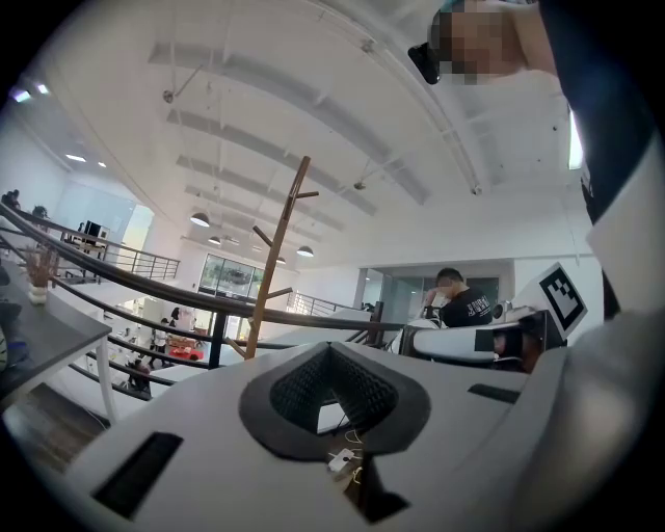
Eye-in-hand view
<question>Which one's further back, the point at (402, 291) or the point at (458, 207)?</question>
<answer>The point at (402, 291).</answer>
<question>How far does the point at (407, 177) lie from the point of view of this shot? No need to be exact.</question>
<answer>2.7 metres.</answer>
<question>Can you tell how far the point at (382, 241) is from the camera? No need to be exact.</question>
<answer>4.1 metres.</answer>
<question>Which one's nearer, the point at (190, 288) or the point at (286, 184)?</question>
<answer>The point at (286, 184).</answer>
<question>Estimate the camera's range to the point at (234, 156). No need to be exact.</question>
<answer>2.9 metres.</answer>
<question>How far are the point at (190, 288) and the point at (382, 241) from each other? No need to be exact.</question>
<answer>7.1 metres.</answer>
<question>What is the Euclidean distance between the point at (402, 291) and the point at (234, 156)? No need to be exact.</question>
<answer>6.3 metres.</answer>
